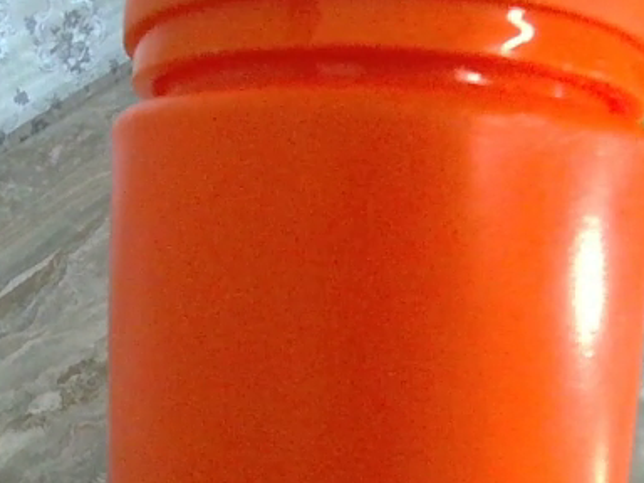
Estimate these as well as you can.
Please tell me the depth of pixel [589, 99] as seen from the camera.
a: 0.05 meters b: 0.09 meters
a: 0.05 meters
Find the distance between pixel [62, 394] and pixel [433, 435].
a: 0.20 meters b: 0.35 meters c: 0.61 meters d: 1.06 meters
b: 0.35 meters
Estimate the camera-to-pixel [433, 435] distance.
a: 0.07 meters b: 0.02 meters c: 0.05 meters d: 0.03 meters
c: 0.05 meters
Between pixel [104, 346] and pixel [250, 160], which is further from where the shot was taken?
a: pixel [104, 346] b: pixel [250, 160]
a: pixel [104, 346]
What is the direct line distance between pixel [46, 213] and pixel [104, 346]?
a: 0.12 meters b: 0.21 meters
a: 0.12 meters
